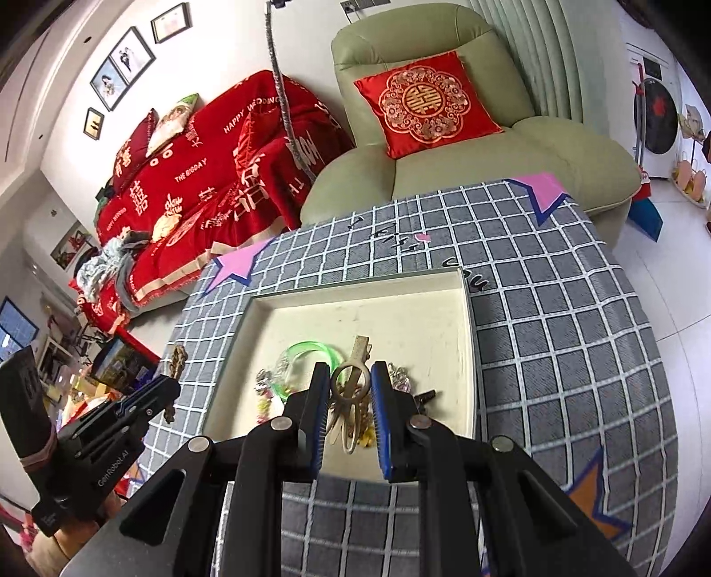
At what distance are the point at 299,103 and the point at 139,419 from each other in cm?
149.6

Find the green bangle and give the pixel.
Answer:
(306, 347)

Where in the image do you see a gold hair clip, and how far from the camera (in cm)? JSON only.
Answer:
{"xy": [353, 377], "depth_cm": 13.1}

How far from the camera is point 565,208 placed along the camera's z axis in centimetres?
28.5

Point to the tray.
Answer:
(462, 311)

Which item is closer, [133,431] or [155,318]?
[133,431]

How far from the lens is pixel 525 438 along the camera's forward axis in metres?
0.174

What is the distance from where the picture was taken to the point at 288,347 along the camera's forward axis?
338mm

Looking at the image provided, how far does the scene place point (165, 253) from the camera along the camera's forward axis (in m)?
1.211

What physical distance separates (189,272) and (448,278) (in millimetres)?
1268

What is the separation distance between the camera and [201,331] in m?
0.445

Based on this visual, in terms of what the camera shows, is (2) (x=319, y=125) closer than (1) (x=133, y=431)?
No

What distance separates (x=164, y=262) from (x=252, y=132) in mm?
838

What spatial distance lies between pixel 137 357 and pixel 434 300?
0.760 m

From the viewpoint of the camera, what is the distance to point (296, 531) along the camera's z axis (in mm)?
193

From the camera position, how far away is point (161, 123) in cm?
116.7

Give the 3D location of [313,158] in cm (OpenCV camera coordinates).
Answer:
(-13.8, -58.4, 99.0)

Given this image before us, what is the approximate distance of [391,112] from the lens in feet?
2.454

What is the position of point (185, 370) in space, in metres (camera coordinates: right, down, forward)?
(-0.278, 0.115, 0.401)

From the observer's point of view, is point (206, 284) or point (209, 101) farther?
point (209, 101)
